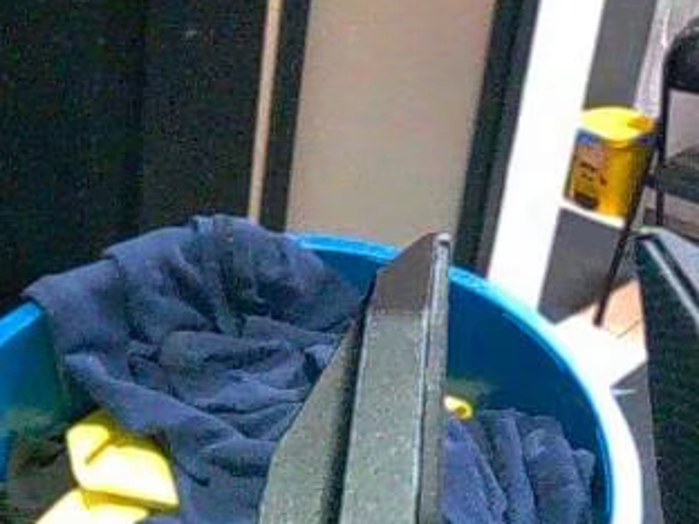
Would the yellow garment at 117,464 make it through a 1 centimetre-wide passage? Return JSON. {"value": false}
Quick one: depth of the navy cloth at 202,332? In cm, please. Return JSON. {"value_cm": 46.6}
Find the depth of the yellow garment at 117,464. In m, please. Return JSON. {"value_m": 0.411}
